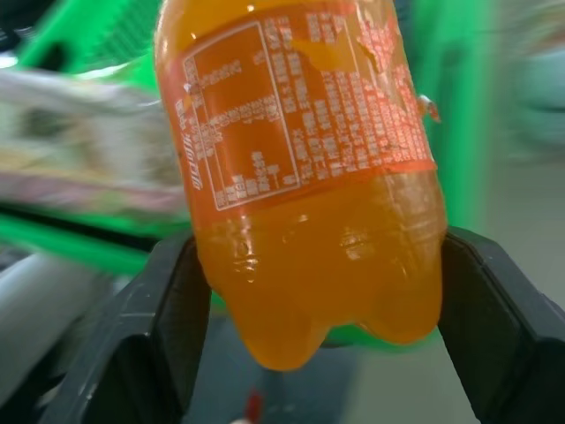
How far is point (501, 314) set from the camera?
64mm

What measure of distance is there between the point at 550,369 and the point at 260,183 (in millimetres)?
60

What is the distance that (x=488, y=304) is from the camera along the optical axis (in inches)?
2.65

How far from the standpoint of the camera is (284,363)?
0.080 meters

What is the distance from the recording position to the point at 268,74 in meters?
0.065

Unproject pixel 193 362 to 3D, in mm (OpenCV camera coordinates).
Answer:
(-20, 33, 76)

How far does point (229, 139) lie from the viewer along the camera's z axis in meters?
0.068

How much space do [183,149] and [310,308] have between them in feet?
0.143

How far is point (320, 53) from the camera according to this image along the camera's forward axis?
6.5 centimetres

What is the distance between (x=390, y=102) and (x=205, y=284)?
5.9cm

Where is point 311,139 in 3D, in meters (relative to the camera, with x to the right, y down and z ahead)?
(0.005, -0.014, 0.065)

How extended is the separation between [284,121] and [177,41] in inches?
1.19

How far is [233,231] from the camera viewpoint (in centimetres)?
7.1

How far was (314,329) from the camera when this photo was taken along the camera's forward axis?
0.075 m

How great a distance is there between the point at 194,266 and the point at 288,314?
0.079 ft

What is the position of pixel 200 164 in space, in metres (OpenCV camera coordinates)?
(-0.017, -0.010, 0.072)

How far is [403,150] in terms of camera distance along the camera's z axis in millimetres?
71

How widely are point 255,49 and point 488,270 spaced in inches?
2.48
